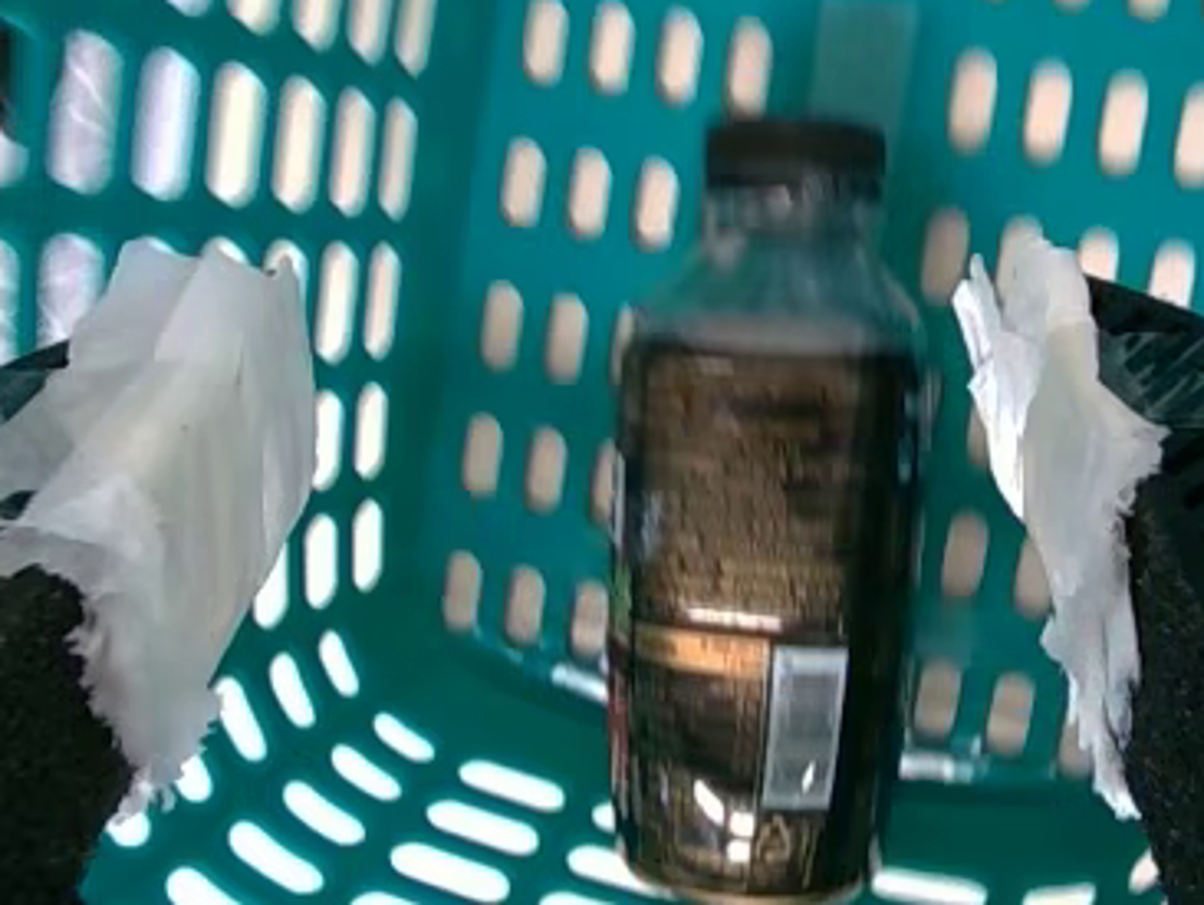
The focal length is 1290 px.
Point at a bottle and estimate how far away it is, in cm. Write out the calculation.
Position in the image: (774, 366)
Endpoints: (615, 507), (914, 519)
Size in the image = sqrt((914 - 615)**2 + (519 - 507)**2) = 299 px
Real size ~ 6.2 cm
Distance = focal length * real size / size in the image = 1290 * 6.2 / 299 = 26.7 cm
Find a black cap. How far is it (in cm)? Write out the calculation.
Position in the image: (745, 149)
Endpoints: (705, 153), (883, 156)
Size in the image = sqrt((883 - 705)**2 + (156 - 153)**2) = 178 px
Real size ~ 3.7 cm
Distance = focal length * real size / size in the image = 1290 * 3.7 / 178 = 26.8 cm
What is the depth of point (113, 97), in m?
0.225
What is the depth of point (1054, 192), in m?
0.310
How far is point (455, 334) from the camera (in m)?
0.336
